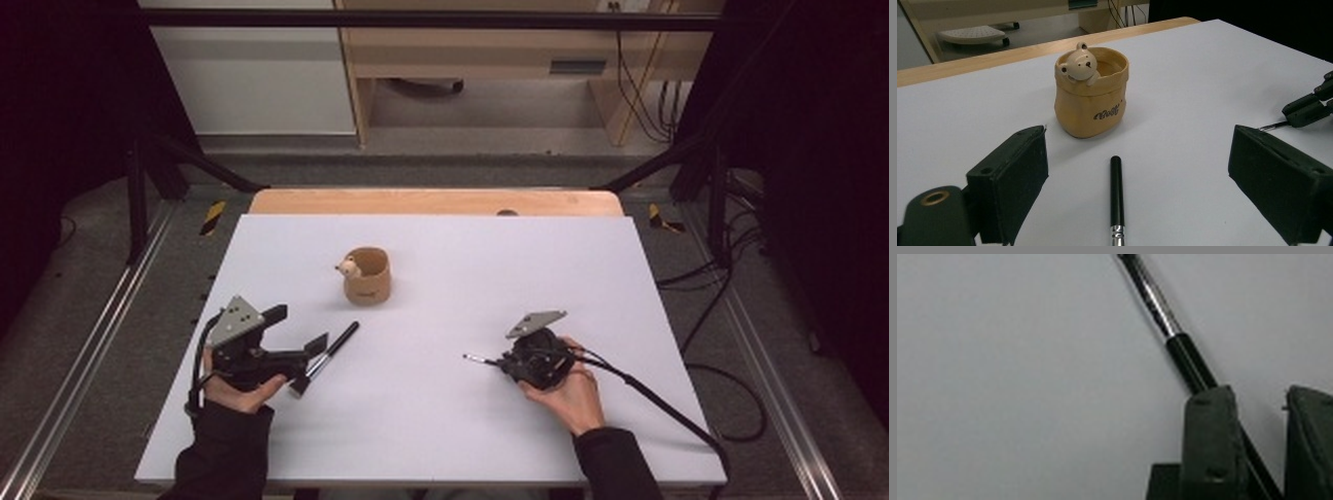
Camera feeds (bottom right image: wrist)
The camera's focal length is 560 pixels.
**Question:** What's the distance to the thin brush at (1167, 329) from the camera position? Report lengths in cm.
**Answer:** The camera is 12.4 cm from the thin brush at (1167, 329).

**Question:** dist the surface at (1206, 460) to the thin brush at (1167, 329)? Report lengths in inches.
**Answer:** My estimate is 2.1 in.

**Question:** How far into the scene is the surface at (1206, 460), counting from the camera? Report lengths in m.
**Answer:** The surface at (1206, 460) sits about 0.074 m away.

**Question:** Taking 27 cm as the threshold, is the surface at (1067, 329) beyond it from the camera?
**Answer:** No.

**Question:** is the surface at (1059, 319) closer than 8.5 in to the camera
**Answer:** Yes.

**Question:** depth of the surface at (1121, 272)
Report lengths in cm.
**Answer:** The depth is 13.2 cm.

